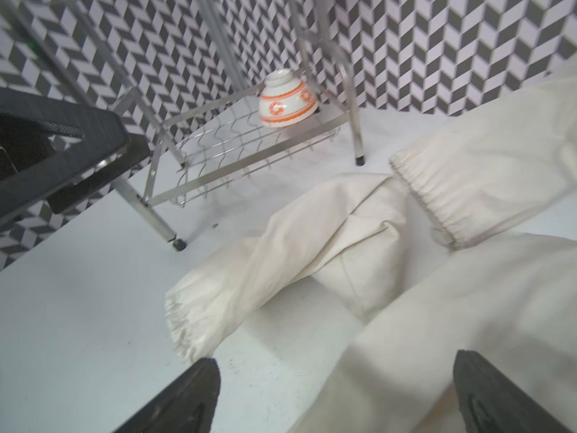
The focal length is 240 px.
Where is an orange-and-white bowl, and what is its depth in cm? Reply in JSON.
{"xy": [288, 102], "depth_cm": 43.7}
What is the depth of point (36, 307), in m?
0.373
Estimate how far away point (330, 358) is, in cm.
22.7
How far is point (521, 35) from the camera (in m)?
0.326
